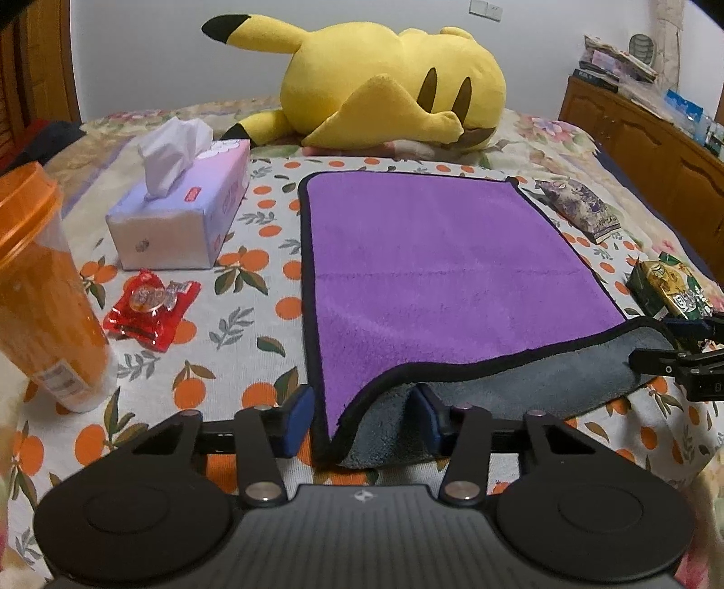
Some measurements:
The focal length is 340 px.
How much distance separates the camera from the yellow plush toy @ x=384, y=86, in centimetres?
Answer:
35.7 centimeters.
Compare the depth of the spot at x=107, y=202 and the purple towel @ x=434, y=267. Which is farther?
Answer:
The spot at x=107, y=202.
How far back from the lens is the red candy packet @ x=151, y=308, in centimetres?
Answer:
19.5 centimeters.
Which one is deeper in the image, the spot at x=380, y=285 or the spot at x=136, y=79?
Answer:
The spot at x=136, y=79.
How far from the camera would you say the tissue box @ x=181, y=212 is, in centimetres?
Answer:
20.8 centimeters.
The spot at x=318, y=436 and the spot at x=645, y=374: which of them is farther from the lens?
Answer:
The spot at x=645, y=374.
Along the viewing direction, how far away is the spot at x=184, y=212, in centimetres?
Answer:
20.8 centimeters.
Where along the depth axis is the spot at x=277, y=361, counting from the camera, in centimetres?
Answer:
19.7 centimeters.
